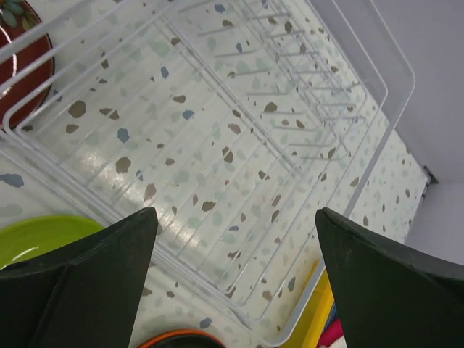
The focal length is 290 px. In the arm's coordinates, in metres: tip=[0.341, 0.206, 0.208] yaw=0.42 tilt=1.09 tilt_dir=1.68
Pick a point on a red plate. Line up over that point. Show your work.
Red plate: pixel (18, 17)
Spot straight below the gripper: (149, 214)
Offset right in the picture ≈ -0.129 m
Offset up in the picture ≈ 0.176 m
Picture right, in the arm's axes = (cos(yaw), sin(yaw)) = (cos(0.42), sin(0.42)) = (0.913, 0.408)
Picture up, in the arm's axes = (-sin(yaw), cos(yaw)) = (-0.408, 0.913)
Move = offset right × picture right + offset up × picture up = -0.129 × (0.913, 0.408) + 0.176 × (-0.408, 0.913) = (-0.190, 0.108) m
New position = tip + move = (0.341, 0.206) + (-0.190, 0.108) = (0.151, 0.314) m
Distance to move = √((-0.190)² + 0.108²) = 0.219 m
Lined up already (within 0.02 m)? 0.219 ≥ 0.02, so no
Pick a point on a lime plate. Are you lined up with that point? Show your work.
Lime plate: pixel (30, 238)
Spot straight below the gripper: (149, 214)
Offset right in the picture ≈ -0.107 m
Offset up in the picture ≈ -0.022 m
Picture right, in the arm's axes = (cos(yaw), sin(yaw)) = (cos(0.42), sin(0.42)) = (0.913, 0.408)
Picture up, in the arm's axes = (-sin(yaw), cos(yaw)) = (-0.408, 0.913)
Move = offset right × picture right + offset up × picture up = -0.107 × (0.913, 0.408) + (-0.022) × (-0.408, 0.913) = (-0.089, -0.064) m
New position = tip + move = (0.341, 0.206) + (-0.089, -0.064) = (0.252, 0.142) m
Distance to move = √((-0.089)² + (-0.064)²) = 0.110 m
Lined up (within 0.02 m)? 0.110 ≥ 0.02, so no
